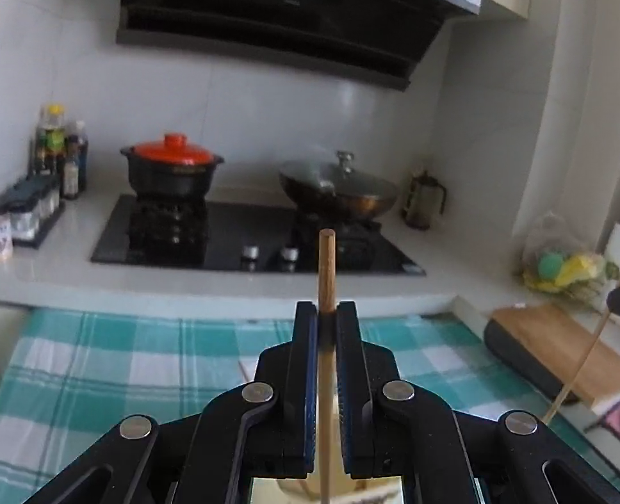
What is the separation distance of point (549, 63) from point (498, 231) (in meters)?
0.491

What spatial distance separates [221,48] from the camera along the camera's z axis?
3.090 ft

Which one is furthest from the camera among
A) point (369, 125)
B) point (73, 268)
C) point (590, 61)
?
point (369, 125)

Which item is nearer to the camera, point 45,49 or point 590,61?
point 45,49

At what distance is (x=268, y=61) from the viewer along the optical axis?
100.1 centimetres

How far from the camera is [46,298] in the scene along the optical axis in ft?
1.916

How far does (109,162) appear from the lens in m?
1.049

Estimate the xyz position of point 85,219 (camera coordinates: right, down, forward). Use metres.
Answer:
(-0.541, -0.067, 0.842)

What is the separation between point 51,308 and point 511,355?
85.9 cm

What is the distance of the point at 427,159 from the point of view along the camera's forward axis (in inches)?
52.87

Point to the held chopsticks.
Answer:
(325, 276)

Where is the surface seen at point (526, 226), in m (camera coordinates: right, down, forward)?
(0.602, -0.060, 0.983)

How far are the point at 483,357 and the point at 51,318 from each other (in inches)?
32.25

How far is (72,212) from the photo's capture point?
2.834ft

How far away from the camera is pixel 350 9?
90.9 cm

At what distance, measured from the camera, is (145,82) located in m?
0.992

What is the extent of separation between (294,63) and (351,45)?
0.554 feet

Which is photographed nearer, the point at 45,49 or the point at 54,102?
the point at 45,49
